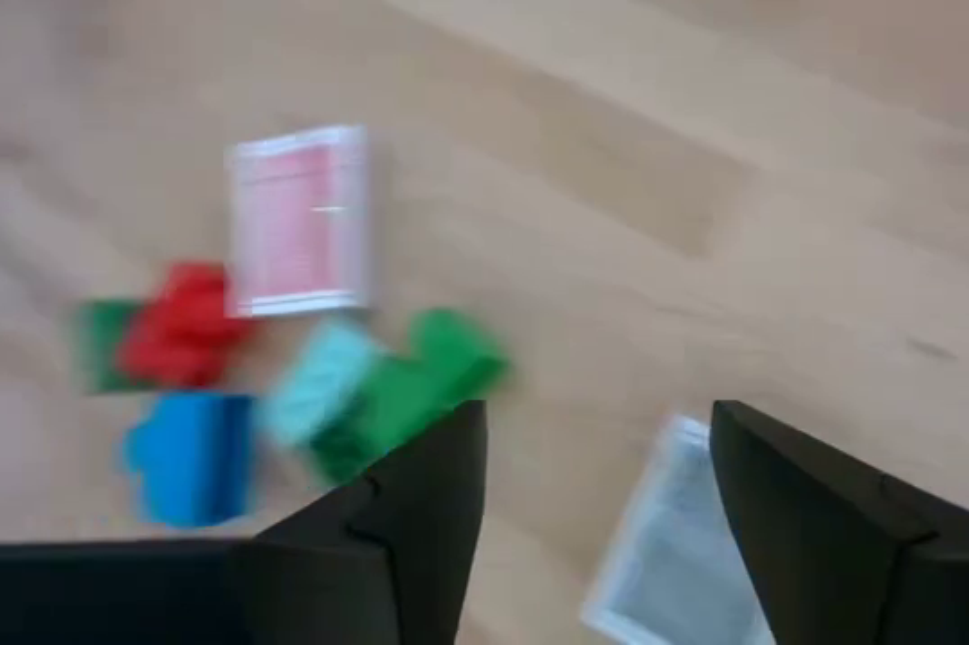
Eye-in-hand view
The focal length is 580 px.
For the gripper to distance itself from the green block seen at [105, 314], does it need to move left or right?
Right.
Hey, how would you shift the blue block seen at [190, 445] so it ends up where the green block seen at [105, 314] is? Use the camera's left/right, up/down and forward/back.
5.8 cm left, 6.3 cm up, 2.3 cm forward.
